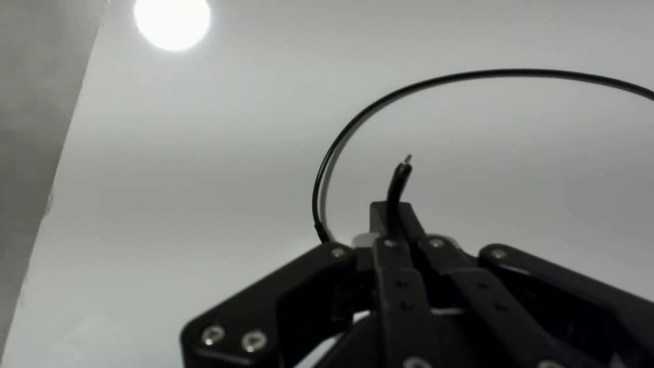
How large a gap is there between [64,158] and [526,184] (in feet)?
1.072

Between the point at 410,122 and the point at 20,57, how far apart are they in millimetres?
277

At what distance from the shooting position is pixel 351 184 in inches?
10.46

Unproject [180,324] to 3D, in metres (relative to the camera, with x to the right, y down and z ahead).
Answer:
(-0.104, 0.097, 0.264)

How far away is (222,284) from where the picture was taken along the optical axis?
0.265 meters

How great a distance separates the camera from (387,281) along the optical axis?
0.098m

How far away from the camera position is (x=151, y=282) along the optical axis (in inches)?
10.38

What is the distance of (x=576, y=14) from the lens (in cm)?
27.1

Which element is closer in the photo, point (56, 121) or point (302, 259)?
point (302, 259)

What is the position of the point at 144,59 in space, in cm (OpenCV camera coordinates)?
(-12.8, -8.9, 26.1)

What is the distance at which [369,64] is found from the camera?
0.870 ft

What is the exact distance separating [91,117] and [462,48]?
26.6cm

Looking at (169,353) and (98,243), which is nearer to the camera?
(169,353)

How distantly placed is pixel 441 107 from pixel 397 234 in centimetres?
16.0

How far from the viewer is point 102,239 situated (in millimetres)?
263

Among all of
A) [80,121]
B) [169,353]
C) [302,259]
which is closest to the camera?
[169,353]

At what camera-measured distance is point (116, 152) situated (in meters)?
0.262
